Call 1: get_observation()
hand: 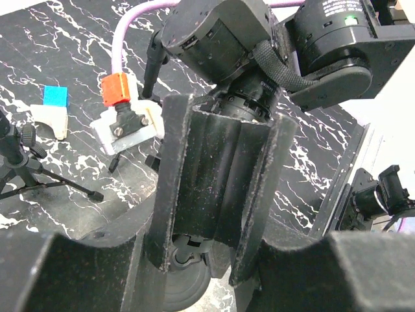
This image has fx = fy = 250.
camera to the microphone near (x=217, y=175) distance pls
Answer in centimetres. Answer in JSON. {"value_cm": 8.4}
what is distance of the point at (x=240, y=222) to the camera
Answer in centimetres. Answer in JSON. {"value_cm": 8.4}
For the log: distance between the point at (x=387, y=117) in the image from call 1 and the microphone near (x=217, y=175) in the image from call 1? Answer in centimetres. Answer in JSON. {"value_cm": 78.7}
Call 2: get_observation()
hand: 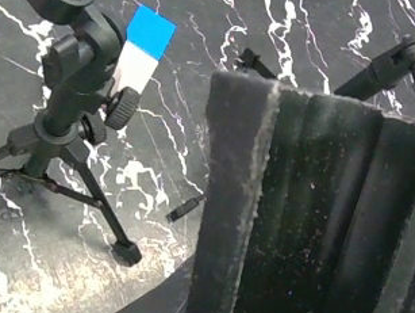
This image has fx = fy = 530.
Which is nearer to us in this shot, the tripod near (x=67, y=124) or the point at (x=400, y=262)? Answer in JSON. {"value": "point at (x=400, y=262)"}
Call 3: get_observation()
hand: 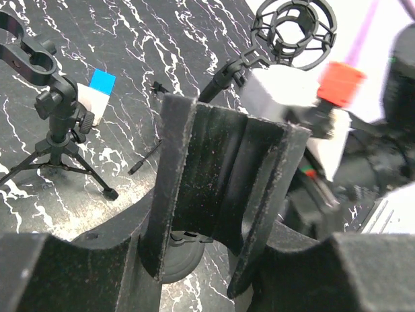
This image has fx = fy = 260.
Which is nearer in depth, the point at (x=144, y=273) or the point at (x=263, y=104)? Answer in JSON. {"value": "point at (x=144, y=273)"}
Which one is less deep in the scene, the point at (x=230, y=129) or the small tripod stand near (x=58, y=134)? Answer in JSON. {"value": "point at (x=230, y=129)"}
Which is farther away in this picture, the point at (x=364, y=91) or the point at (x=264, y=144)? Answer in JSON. {"value": "point at (x=364, y=91)"}
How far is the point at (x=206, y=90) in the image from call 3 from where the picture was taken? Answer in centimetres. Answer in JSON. {"value_cm": 35.1}
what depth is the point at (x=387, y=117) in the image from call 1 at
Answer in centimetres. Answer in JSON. {"value_cm": 68.4}
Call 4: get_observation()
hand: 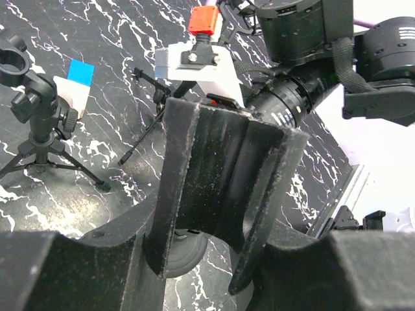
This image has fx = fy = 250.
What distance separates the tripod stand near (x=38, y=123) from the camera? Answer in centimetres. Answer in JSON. {"value_cm": 21.4}
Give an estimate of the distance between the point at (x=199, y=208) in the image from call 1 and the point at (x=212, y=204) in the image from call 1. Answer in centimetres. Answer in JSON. {"value_cm": 0.5}
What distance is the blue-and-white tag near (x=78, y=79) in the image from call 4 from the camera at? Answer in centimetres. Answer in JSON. {"value_cm": 36.9}
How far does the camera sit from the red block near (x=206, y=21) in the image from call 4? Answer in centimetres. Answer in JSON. {"value_cm": 17.1}
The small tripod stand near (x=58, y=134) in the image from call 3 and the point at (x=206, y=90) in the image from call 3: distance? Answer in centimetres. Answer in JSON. {"value_cm": 18.7}
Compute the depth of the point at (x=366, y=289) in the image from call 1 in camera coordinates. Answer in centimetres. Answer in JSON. {"value_cm": 3.0}
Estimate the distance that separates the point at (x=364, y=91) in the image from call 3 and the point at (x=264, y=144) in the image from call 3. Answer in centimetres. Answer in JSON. {"value_cm": 72.5}
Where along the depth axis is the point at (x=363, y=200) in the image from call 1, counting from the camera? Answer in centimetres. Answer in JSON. {"value_cm": 52.6}
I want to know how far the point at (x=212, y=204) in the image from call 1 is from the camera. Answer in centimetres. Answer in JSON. {"value_cm": 8.7}
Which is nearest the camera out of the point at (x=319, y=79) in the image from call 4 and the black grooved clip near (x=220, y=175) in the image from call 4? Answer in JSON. {"value": "black grooved clip near (x=220, y=175) in the image from call 4"}
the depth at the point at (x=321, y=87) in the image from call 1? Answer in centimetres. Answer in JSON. {"value_cm": 18.2}
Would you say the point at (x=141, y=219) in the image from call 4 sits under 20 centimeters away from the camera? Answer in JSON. {"value": true}
